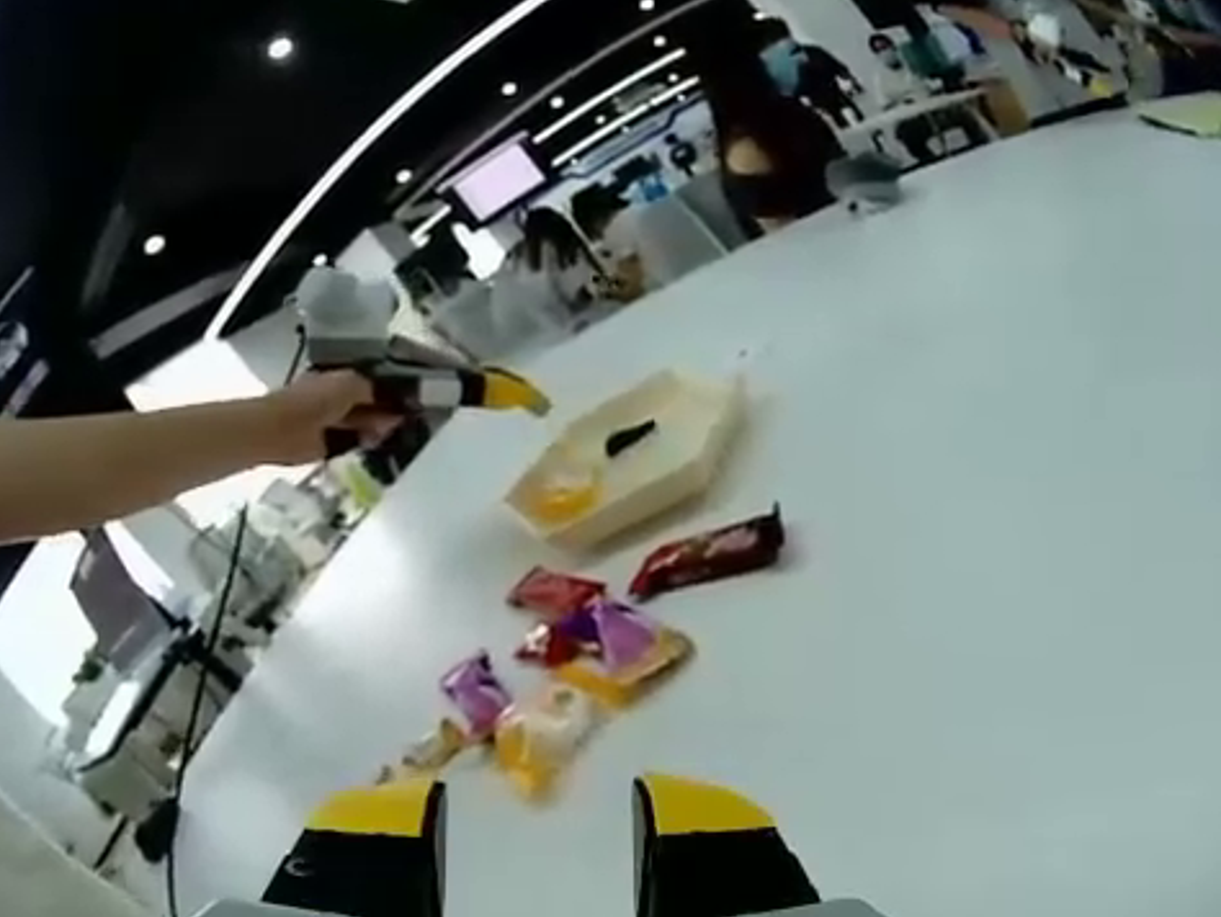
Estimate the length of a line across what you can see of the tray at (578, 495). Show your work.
Physical size ~ 19.2 cm
Edges: (521, 518), (743, 398)
Size in pixels = sqrt((743 - 521)**2 + (518 - 398)**2) = 252 px
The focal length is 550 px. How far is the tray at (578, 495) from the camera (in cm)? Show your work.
Depth = focal length * physical size / size in pixels = 550 * 19.2 / 252 = 41.9 cm
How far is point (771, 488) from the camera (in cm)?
30.2
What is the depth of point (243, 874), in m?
0.306
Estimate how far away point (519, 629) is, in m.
0.358
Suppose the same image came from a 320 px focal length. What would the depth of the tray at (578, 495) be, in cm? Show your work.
Depth = focal length * physical size / size in pixels = 320 * 19.2 / 252 = 24.4 cm
